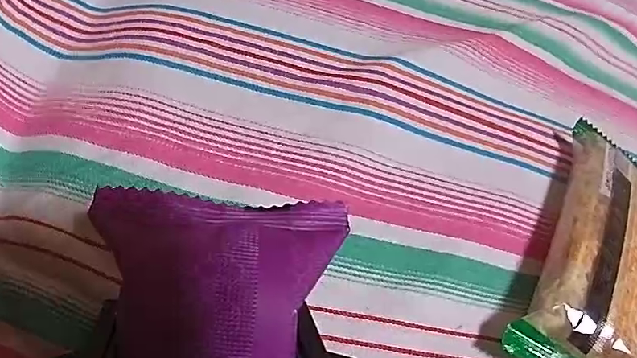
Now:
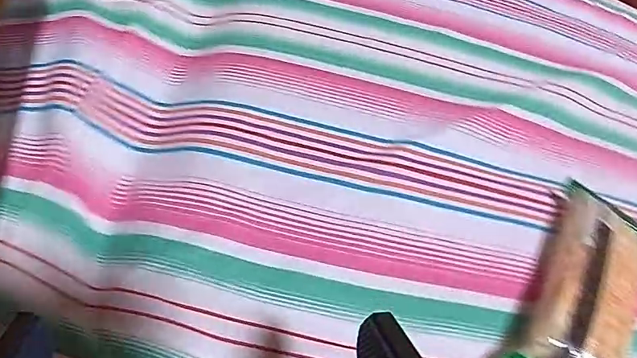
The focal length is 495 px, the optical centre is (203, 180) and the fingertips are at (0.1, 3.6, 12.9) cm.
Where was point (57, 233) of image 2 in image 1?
out of view
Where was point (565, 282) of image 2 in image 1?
[581, 238]
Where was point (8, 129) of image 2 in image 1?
out of view
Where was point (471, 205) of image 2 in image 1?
[464, 138]
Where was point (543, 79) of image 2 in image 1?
[543, 13]
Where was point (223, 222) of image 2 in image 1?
[152, 140]
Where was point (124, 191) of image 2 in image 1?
[36, 102]
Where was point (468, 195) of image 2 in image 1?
[460, 126]
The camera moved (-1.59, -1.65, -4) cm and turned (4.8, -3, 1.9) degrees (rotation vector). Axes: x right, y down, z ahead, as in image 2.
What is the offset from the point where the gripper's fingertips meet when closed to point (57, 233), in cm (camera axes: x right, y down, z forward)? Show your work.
Same point in image 1: out of view, so can't triangulate
Estimated depth: about 20.1 cm
Right of the camera: about -6.1 cm
Down from the camera: about 2.2 cm
Offset = (right, down, depth) - fingertips = (-6.1, 2.2, 20.1) - (0.1, 3.6, 12.9) = (-6.2, -1.4, 7.2) cm
Between the fingers? no
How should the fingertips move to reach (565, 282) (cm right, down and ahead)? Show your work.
Same point in image 1: (581, 238)
Lens distortion: too large to triangulate
Estimated depth: about 15.9 cm
Right of the camera: about 14.8 cm
Down from the camera: about 4.2 cm
Offset = (right, down, depth) - fingertips = (14.8, 4.2, 15.9) - (0.1, 3.6, 12.9) = (14.7, 0.6, 3.0) cm
Between the fingers? no
